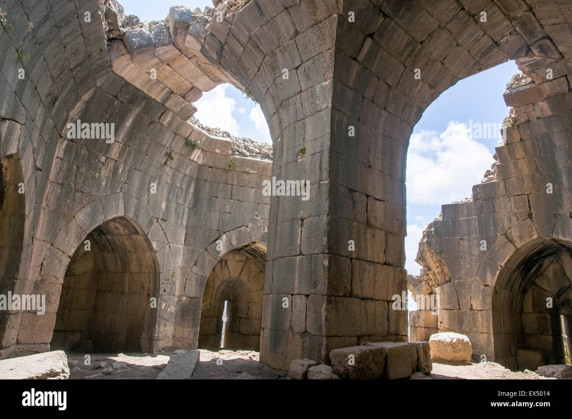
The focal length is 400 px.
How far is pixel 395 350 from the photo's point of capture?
4160 millimetres

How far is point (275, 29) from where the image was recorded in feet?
16.1

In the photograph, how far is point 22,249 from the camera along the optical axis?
559 cm

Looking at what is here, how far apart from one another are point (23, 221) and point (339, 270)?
14.4 feet

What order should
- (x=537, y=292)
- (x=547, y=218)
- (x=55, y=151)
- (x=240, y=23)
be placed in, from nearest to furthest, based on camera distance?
(x=240, y=23) → (x=55, y=151) → (x=547, y=218) → (x=537, y=292)

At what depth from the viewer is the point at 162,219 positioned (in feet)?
29.0

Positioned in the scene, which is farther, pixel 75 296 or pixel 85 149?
pixel 75 296

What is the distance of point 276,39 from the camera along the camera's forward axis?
16.3 feet

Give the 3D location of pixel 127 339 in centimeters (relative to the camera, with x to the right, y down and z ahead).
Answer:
(-343, 281, 859)

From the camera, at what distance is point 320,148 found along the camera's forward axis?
459 cm

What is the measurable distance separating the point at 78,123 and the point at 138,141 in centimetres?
139

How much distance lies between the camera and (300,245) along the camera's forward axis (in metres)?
4.47

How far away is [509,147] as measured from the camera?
9.12m

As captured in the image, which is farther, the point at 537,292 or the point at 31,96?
the point at 537,292

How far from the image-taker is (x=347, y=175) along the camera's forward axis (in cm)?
464

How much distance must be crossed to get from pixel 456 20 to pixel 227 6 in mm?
2882

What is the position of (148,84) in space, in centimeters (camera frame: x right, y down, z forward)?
(-254, -232, 734)

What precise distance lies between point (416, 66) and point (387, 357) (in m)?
3.63

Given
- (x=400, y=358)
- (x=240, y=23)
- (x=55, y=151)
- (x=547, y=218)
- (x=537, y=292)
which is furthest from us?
(x=537, y=292)

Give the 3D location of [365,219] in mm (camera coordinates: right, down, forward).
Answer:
(946, 121, 4727)

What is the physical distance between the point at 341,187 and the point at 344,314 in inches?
55.4

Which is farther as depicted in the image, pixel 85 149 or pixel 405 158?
pixel 85 149

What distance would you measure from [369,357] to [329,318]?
0.54 m
